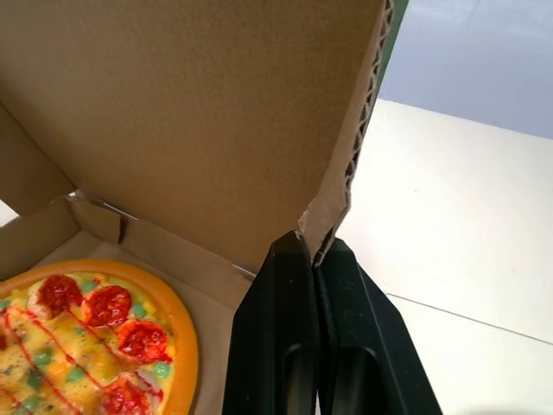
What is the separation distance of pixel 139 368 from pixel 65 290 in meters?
0.08

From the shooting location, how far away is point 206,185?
6.51 inches

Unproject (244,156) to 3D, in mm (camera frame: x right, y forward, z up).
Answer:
(-13, 132, 20)

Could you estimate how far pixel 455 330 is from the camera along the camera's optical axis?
0.904 feet

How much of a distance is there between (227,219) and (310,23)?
0.12m

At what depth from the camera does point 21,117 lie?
206 millimetres

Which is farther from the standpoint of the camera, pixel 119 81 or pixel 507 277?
pixel 507 277

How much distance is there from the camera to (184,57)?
10.7 centimetres

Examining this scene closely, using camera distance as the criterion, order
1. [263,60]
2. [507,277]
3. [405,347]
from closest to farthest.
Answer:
[405,347] → [263,60] → [507,277]

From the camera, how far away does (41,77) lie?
0.16 m

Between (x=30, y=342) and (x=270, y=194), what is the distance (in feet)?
0.63

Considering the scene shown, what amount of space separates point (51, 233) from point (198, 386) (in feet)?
0.55

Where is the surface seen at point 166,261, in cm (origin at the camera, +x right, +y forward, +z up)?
(-8.7, 26.1, -4.1)

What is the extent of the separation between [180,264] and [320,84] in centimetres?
20.2

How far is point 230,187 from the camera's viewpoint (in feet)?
0.51

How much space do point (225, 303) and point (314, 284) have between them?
0.20 meters

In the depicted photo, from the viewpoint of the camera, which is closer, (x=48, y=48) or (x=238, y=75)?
(x=238, y=75)

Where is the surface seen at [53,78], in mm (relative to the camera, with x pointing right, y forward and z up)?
(-104, 153, 60)

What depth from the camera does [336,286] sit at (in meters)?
0.07

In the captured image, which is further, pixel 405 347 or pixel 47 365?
pixel 47 365

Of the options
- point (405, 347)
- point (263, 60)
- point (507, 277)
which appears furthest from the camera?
point (507, 277)

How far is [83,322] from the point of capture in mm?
221

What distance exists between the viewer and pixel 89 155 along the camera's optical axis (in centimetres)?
20.1
